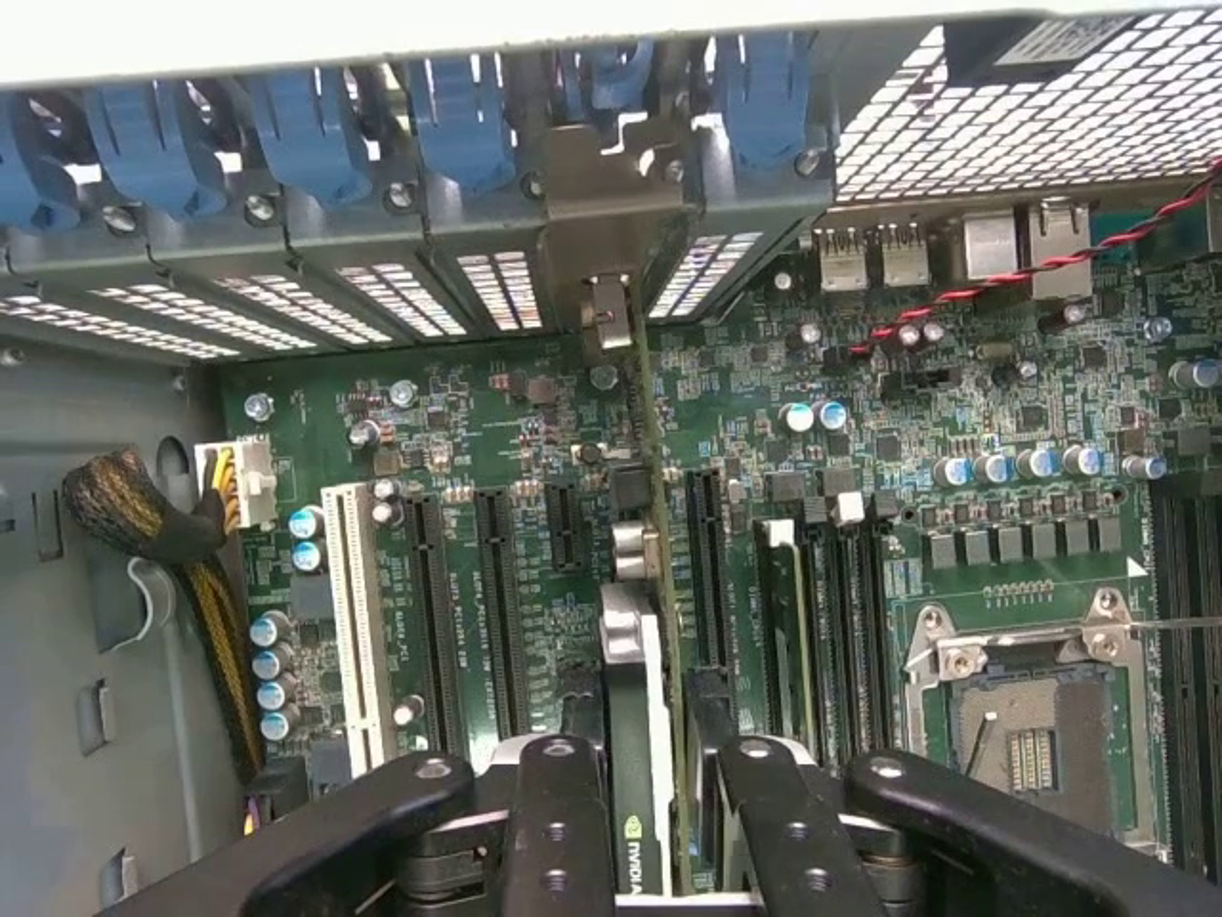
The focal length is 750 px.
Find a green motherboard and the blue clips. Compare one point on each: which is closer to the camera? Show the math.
Green motherboard: at (514, 438), depth ~ 22.2 cm
Blue clips: at (459, 113), depth ~ 9.7 cm
Depths: 9.7 < 22.2
Closer: blue clips
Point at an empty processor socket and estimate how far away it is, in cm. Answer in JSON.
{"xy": [1024, 719], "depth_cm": 22.9}
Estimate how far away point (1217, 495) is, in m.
0.216
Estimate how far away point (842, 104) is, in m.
0.127
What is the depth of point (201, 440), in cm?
21.5
